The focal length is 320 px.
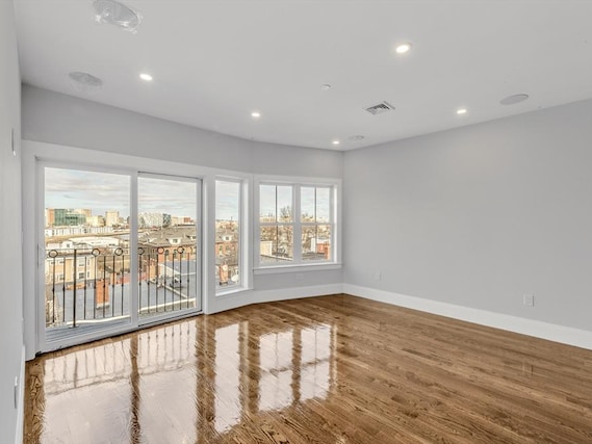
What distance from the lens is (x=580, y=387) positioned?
8.81 feet

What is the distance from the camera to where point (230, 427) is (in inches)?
86.1

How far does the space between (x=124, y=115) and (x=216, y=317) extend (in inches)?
114

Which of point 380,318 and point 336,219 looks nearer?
point 380,318

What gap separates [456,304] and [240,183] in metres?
3.80

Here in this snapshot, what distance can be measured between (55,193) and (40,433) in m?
2.40

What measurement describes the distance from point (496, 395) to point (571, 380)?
888mm

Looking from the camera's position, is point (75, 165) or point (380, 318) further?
point (380, 318)

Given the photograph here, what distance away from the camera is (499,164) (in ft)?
13.8

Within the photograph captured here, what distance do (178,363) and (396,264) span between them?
11.9 feet

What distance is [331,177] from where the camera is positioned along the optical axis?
608 cm

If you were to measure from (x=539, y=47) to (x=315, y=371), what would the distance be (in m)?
3.28

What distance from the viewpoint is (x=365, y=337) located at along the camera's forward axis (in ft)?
12.6

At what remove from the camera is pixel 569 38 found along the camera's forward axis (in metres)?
2.35

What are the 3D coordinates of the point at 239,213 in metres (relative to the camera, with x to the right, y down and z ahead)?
(-0.93, -0.14, 5.41)

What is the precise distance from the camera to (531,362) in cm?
315

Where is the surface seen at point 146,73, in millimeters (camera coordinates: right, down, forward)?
(-1365, -1359, 2973)

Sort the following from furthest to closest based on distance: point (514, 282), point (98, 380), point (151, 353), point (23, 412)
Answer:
point (514, 282)
point (151, 353)
point (98, 380)
point (23, 412)

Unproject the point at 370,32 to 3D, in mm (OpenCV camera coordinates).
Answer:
(542, -1365, 2305)

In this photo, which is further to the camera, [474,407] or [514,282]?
[514,282]

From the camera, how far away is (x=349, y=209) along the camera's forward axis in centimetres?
611

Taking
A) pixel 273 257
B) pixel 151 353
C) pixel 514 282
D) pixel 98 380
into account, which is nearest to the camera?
pixel 98 380

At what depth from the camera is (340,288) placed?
616cm
